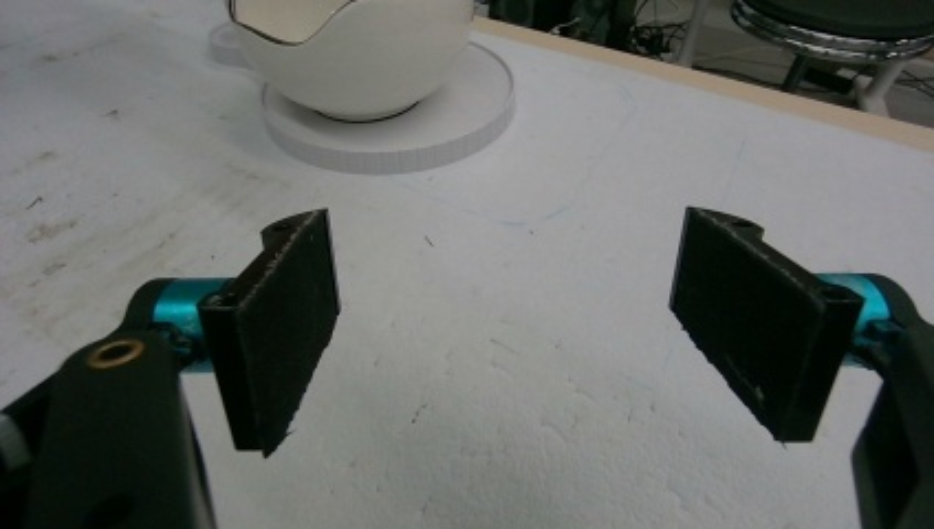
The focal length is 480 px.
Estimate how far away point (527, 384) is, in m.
0.184
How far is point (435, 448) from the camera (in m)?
0.167
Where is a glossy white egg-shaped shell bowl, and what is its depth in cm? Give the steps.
Location: (355, 58)
Edges: (247, 60), (452, 60)
Size in the image = 452 - 247 = 205 px
Actual size ~ 10.9 cm
Distance from the camera = focal length * actual size / size in the image = 480 * 10.9 / 205 = 25.5 cm
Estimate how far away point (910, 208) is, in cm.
25.6
